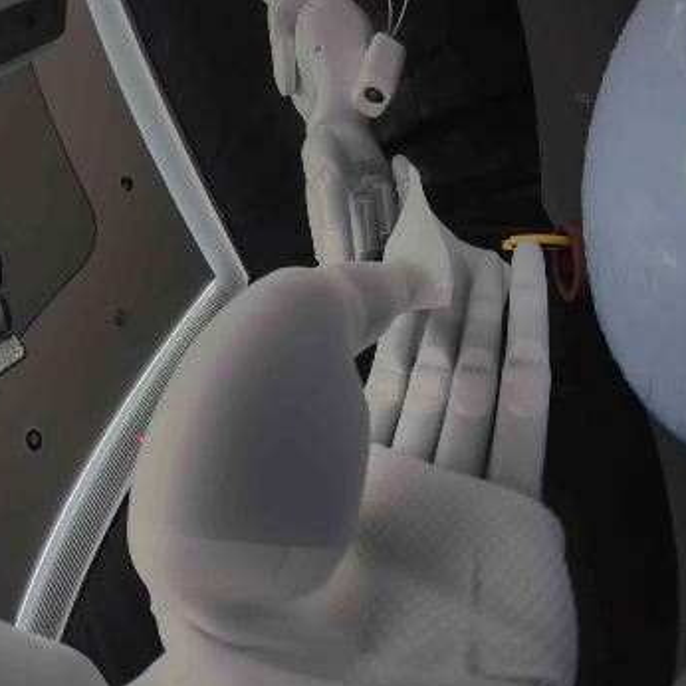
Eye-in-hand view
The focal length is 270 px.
Going by depth from the camera, is pixel [195, 215] the nearer one relative to pixel [248, 54]? Reply YES or NO.
NO

Guess how far pixel [137, 334] is from the lens. In cm, please.
103.6 cm

I want to know how far pixel [137, 334] is from pixel [248, 54]. In cm, please.
113.6 cm

